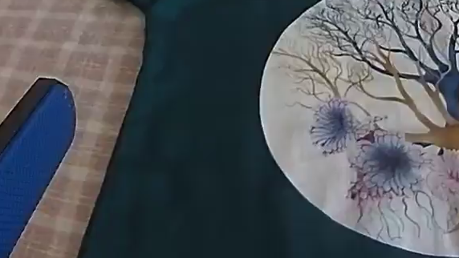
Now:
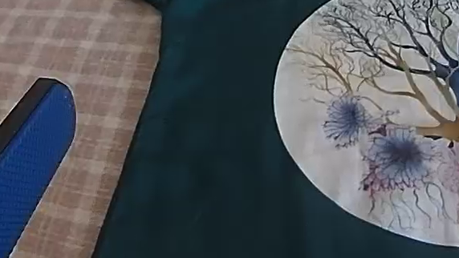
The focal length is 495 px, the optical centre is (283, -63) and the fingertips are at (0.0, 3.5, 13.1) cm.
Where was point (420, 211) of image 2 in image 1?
[408, 221]
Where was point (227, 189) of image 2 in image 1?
[210, 197]
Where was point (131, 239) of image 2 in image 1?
[113, 248]
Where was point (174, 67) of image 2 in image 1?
[156, 70]
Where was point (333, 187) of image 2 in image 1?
[320, 195]
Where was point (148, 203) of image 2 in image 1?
[130, 211]
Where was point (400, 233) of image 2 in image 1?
[388, 243]
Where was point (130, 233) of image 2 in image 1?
[112, 241]
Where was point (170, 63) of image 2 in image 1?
[153, 66]
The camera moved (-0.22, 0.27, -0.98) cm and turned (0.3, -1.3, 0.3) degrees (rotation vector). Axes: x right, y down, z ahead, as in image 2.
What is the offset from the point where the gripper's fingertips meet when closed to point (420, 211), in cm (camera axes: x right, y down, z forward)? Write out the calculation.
Match in image 1: (408, 221)
Lens distortion: too large to triangulate
Estimated depth ≈ 26.6 cm
Right of the camera ≈ 8.6 cm
Down from the camera ≈ 17.2 cm
From the fingertips = (right, down, depth) − fingertips = (8.6, 17.2, 26.6) − (0.0, 3.5, 13.1) = (8.6, 13.7, 13.5) cm
If I closed now, would that point be between the fingertips? no
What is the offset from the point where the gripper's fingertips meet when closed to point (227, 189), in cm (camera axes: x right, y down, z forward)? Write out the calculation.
Match in image 1: (210, 197)
Lens distortion: too large to triangulate
Estimated depth ≈ 28.6 cm
Right of the camera ≈ -3.6 cm
Down from the camera ≈ 16.2 cm
From the fingertips = (right, down, depth) − fingertips = (-3.6, 16.2, 28.6) − (0.0, 3.5, 13.1) = (-3.6, 12.7, 15.5) cm
If I closed now, would that point be between the fingertips? no
